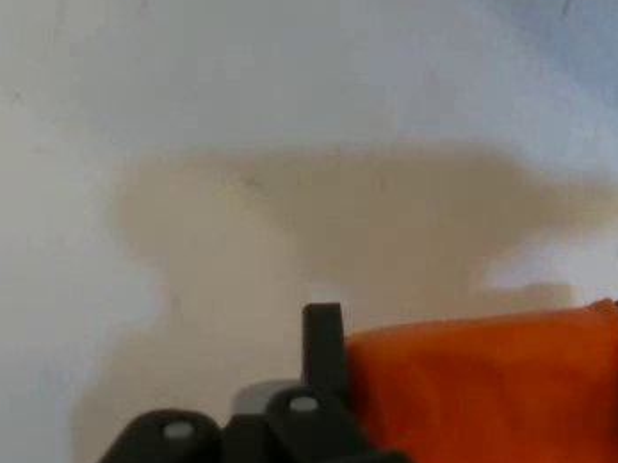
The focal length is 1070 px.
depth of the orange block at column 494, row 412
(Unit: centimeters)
16.5

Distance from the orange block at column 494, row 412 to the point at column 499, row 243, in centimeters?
7.9

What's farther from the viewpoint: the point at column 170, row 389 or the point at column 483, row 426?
point at column 170, row 389

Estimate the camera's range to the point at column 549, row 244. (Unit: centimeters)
23.8

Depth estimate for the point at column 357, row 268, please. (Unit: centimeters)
24.3

